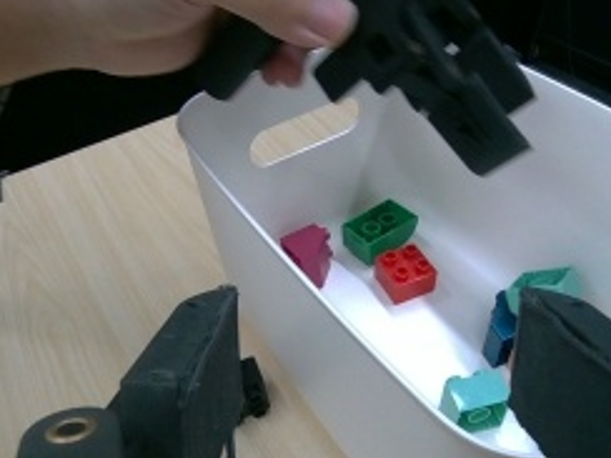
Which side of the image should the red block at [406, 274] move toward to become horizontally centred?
Left
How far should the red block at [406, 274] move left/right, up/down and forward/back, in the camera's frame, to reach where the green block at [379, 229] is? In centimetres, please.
2 centimeters to the left, 3 centimeters up, 3 centimeters forward
